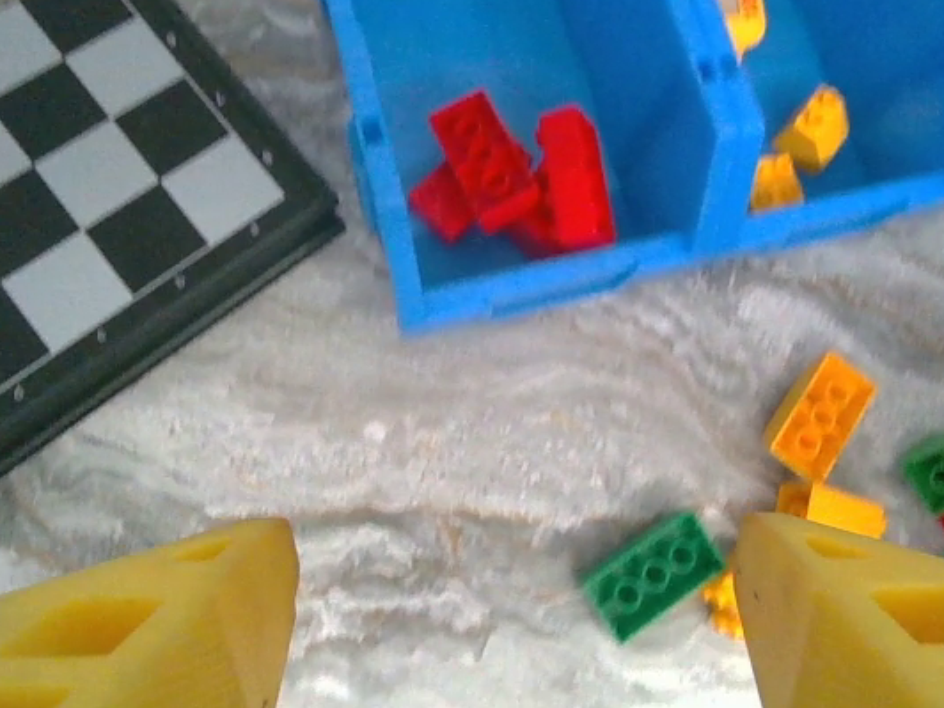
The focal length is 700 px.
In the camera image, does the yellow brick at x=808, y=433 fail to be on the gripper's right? no
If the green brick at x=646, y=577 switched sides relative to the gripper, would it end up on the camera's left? yes
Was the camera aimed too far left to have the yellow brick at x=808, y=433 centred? yes
